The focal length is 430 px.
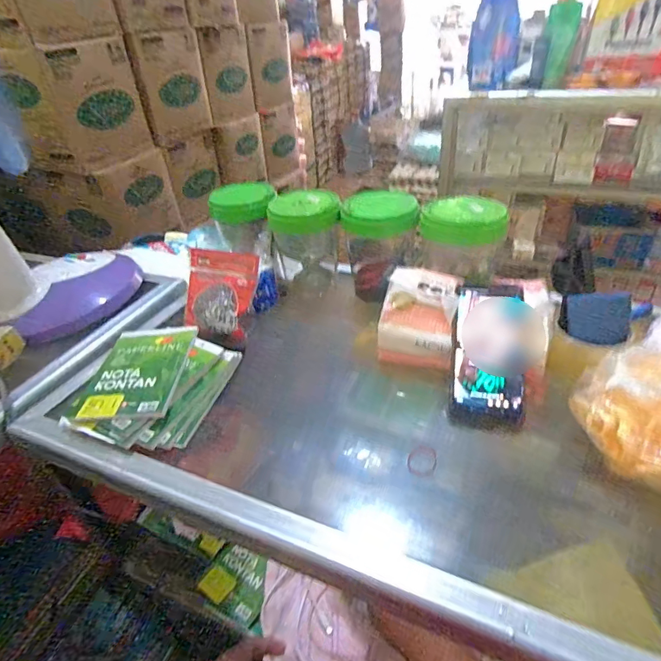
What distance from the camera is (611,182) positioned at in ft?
4.04

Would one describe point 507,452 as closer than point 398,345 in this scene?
No

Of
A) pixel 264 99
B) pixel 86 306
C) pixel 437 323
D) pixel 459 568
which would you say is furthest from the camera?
pixel 264 99

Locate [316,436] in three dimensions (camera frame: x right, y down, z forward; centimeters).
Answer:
(-2.3, 16.8, 68.8)

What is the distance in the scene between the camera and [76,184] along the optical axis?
120.2 centimetres

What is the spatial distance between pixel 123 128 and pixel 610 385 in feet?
4.57

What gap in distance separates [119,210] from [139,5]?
1.841ft

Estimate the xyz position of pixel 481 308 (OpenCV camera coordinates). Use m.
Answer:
(0.176, -0.026, 0.506)

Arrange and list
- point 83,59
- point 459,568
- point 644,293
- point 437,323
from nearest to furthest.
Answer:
point 437,323 → point 459,568 → point 83,59 → point 644,293

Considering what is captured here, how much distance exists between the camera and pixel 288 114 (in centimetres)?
196.0

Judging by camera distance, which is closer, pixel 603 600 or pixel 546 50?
pixel 603 600

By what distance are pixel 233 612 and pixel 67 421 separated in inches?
13.91

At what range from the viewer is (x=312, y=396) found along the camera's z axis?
70.6cm

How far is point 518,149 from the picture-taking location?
121.6 centimetres

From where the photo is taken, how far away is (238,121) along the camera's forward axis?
1.69 meters

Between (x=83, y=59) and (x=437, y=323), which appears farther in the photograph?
(x=83, y=59)

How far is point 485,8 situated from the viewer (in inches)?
41.99

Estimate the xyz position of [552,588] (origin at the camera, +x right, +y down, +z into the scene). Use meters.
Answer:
(0.294, 0.343, 0.574)

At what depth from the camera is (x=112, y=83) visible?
1200mm

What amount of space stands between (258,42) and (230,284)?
1.47m

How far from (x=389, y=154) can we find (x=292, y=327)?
2216mm

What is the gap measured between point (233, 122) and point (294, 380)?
1338mm

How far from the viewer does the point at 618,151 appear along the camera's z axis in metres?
1.26
